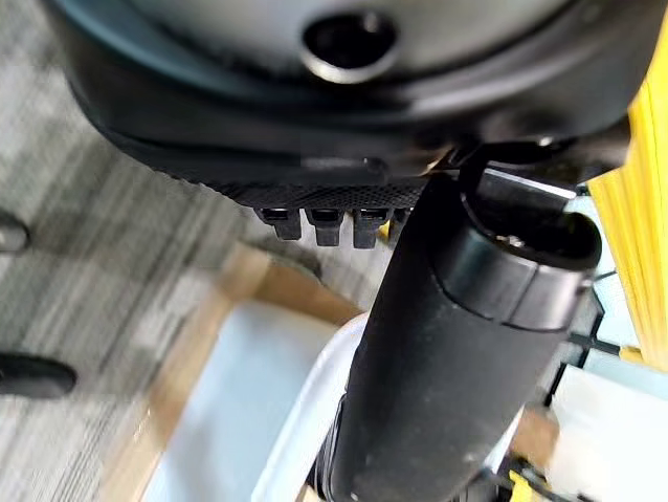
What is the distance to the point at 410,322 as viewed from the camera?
65 mm

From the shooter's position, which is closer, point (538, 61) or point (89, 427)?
point (538, 61)

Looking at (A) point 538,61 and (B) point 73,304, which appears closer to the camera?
(A) point 538,61

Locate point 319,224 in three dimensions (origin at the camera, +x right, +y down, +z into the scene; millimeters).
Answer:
(-8, -14, 177)

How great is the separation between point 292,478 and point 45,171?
539 mm

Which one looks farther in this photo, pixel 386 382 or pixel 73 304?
pixel 73 304

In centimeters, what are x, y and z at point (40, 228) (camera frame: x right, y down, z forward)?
(-43.5, -3.2, 49.2)

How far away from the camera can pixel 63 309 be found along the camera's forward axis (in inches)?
20.50

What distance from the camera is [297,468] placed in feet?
0.883

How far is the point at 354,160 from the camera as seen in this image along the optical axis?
0.061 meters

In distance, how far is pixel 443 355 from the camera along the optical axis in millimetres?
63

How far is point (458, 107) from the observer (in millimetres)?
46

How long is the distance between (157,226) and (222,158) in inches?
22.89

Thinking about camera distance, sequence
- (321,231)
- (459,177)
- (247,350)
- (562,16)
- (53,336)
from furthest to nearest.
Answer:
(53,336) → (247,350) → (321,231) → (459,177) → (562,16)

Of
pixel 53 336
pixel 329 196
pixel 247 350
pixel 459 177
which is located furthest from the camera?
pixel 53 336

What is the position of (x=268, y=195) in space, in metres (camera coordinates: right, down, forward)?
(-0.021, -0.017, 0.102)

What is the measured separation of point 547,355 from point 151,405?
683 mm

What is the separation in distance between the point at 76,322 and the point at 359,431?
0.621 metres

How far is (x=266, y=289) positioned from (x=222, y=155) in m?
0.477

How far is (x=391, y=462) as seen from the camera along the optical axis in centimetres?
8.0

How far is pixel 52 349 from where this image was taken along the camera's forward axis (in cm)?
52.1

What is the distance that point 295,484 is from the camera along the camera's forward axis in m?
0.266

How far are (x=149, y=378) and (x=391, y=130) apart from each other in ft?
2.322
